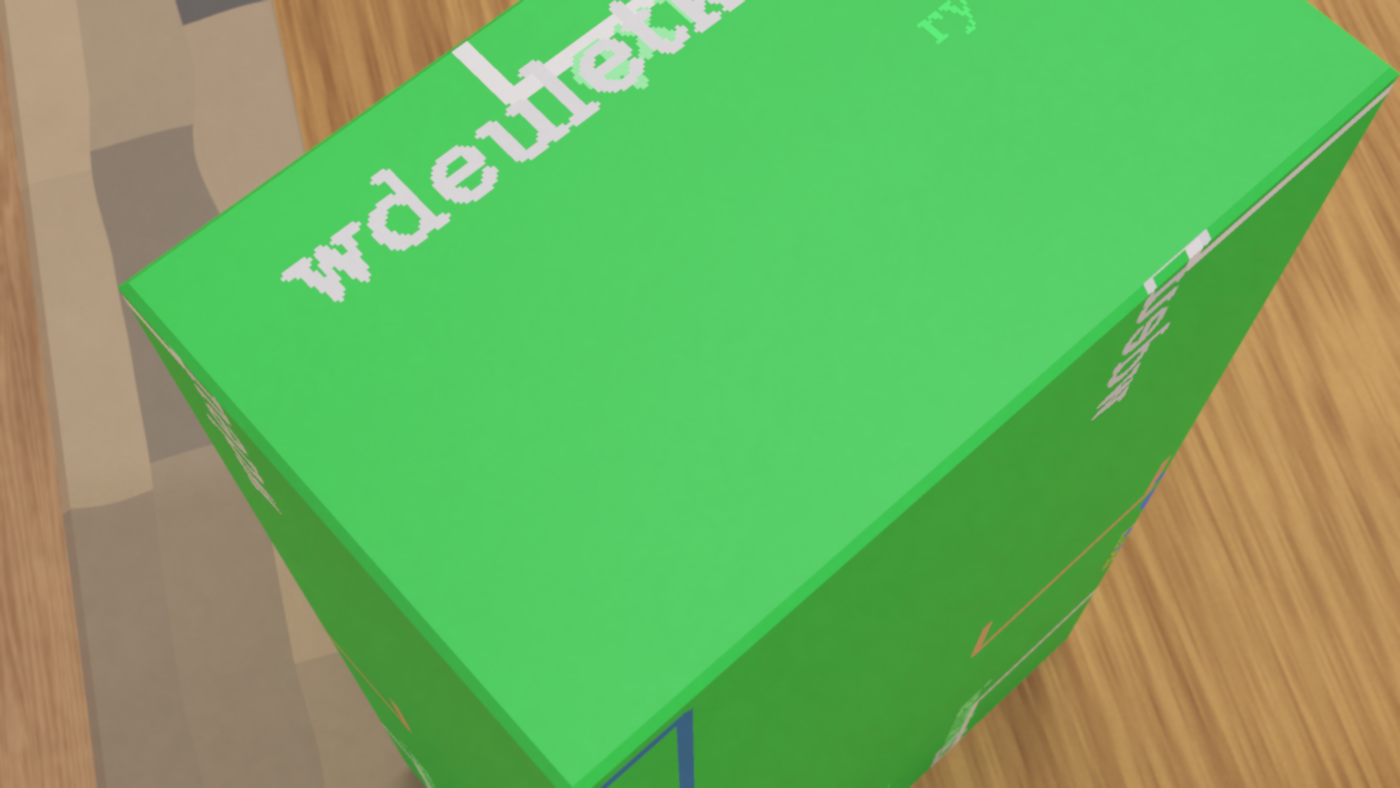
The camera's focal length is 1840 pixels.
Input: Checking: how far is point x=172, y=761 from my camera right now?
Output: About 293 mm.
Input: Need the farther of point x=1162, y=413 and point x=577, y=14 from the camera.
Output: Point x=1162, y=413.
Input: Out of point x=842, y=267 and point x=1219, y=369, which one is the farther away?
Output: Point x=1219, y=369.
